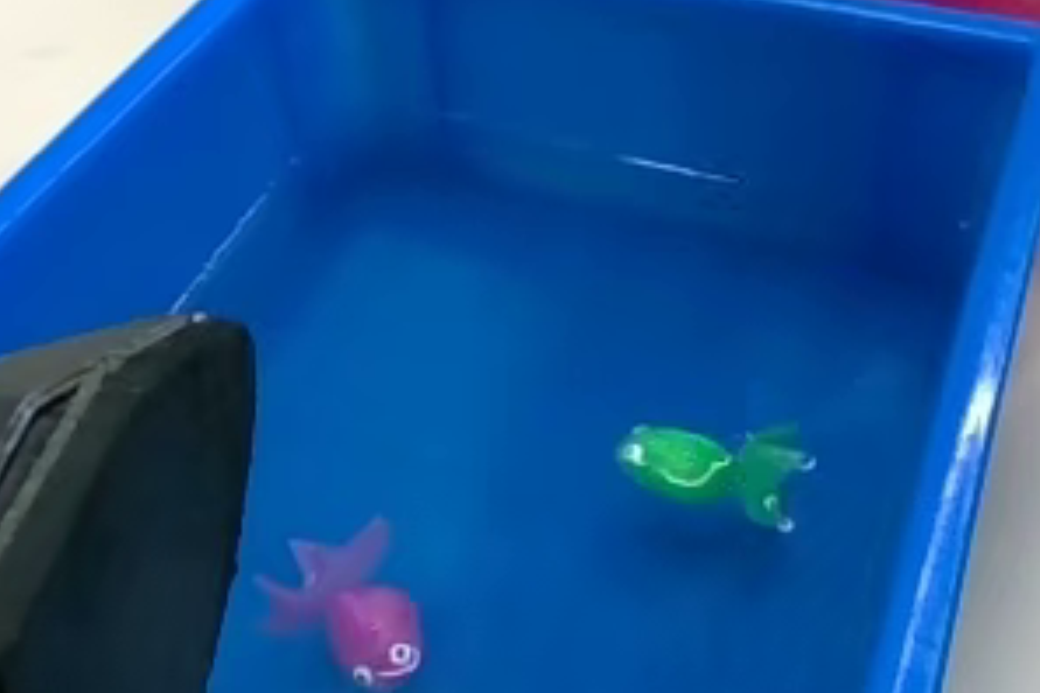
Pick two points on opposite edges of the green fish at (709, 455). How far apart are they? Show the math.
Actual span ~ 3.4 cm
Edge pixels: (630, 431), (784, 478)
Span in pixels = sqrt((784 - 630)**2 + (478 - 431)**2) = 161 px
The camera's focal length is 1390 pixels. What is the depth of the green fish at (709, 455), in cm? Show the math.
Distance = focal length * actual span / span in pixels = 1390 * 3.4 / 161 = 29.4 cm
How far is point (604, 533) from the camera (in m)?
0.286
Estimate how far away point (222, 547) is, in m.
0.090
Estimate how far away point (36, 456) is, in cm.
6.8
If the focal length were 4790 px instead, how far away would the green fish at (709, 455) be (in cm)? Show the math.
Distance = focal length * actual span / span in pixels = 4790 * 3.4 / 161 = 101.2 cm
